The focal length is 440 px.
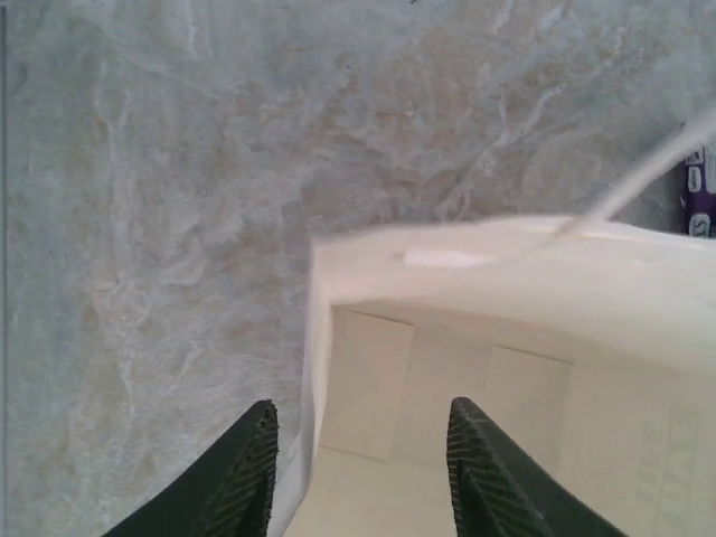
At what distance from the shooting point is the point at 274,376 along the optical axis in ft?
1.162

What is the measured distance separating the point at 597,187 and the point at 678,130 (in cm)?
10.1

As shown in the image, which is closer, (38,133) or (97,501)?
(97,501)

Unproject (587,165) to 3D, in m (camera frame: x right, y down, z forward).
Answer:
(0.210, -0.096, 0.395)

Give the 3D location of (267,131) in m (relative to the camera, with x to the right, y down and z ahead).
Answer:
(-0.078, -0.123, 0.386)

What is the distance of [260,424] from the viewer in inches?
3.18

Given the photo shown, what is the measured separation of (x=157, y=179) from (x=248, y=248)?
0.101 metres

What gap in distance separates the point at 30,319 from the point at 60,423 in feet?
0.287

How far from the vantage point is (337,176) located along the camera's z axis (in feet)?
1.255

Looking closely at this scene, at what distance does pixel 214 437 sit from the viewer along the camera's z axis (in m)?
0.345

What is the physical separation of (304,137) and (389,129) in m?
0.076

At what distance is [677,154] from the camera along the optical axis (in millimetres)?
400

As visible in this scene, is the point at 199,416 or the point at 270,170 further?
the point at 270,170

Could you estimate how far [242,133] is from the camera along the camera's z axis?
385mm

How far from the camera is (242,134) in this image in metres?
0.385

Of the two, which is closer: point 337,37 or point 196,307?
point 196,307

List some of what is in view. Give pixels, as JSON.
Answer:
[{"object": "bag wall", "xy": [324, 369]}]

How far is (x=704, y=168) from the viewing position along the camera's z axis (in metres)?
0.378
